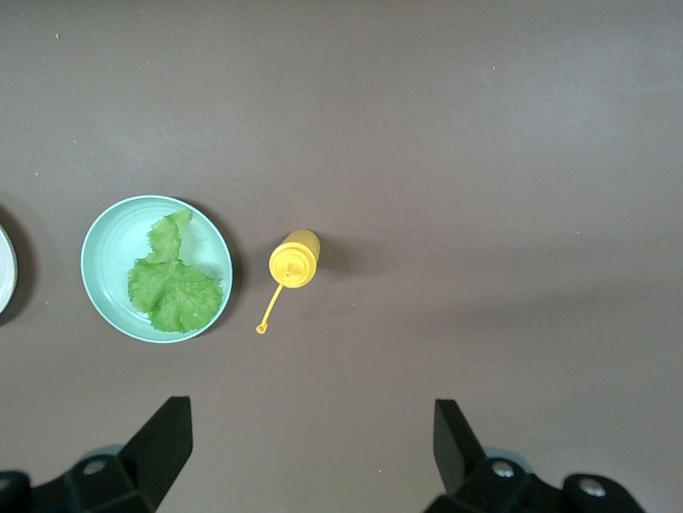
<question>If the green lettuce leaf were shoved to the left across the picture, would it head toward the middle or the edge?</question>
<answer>the edge</answer>
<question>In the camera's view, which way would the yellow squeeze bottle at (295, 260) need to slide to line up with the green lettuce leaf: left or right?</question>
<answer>left</answer>
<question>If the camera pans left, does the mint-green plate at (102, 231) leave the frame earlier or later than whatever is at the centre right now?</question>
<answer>later</answer>
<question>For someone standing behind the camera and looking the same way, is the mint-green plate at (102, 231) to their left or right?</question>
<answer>left</answer>
